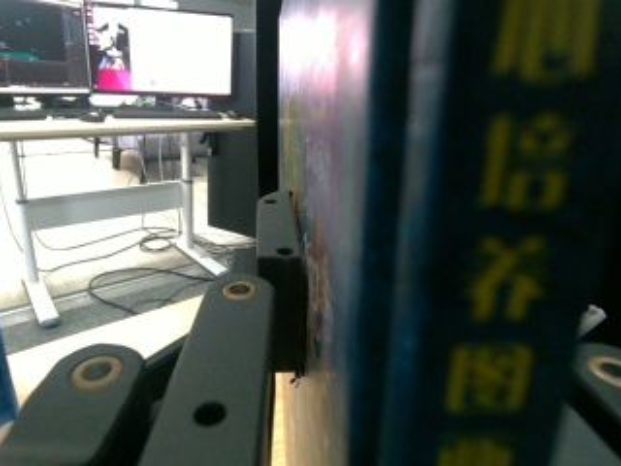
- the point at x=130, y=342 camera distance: 0.51 metres
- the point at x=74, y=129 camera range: 1.36 metres
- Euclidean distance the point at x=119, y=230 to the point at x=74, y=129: 1.15 metres
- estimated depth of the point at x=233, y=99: 1.94 metres
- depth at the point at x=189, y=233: 2.23 metres
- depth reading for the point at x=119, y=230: 2.41 metres
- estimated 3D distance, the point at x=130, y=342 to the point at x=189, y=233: 1.77 metres
